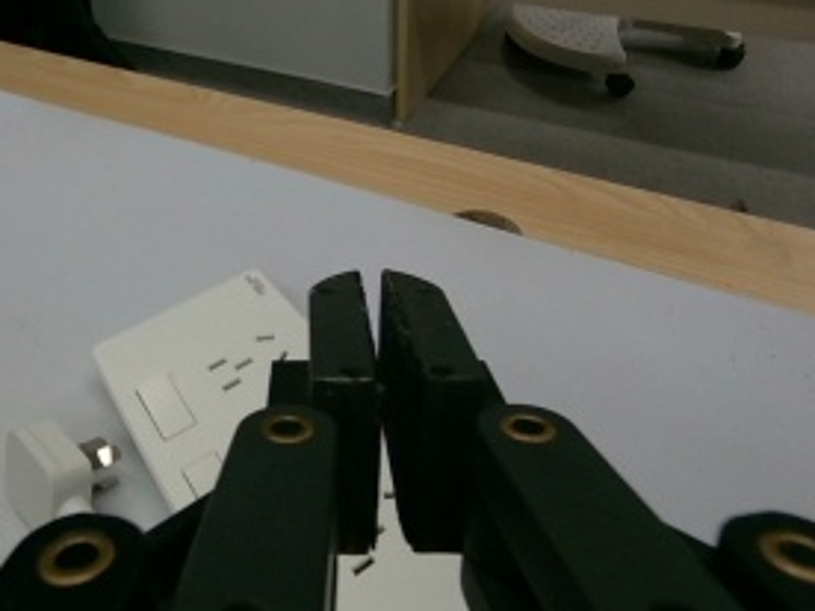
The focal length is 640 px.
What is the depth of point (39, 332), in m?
0.318
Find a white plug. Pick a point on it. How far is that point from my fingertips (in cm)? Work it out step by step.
Where the fingertips would meet: at (365, 320), depth ≈ 11.2 cm
White plug: at (57, 467), depth ≈ 22.1 cm
Forward = object depth − fingertip depth = 22.1 − 11.2 = 10.9 cm
Right of the fingertips ≈ -9.8 cm
Down from the fingertips ≈ 5.7 cm
Straight-line distance = √(forward² + right² + down²) = √(10.9² + (-9.8)² + 5.7²) = 15.7 cm
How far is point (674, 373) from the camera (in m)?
0.273
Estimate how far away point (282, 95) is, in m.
1.669
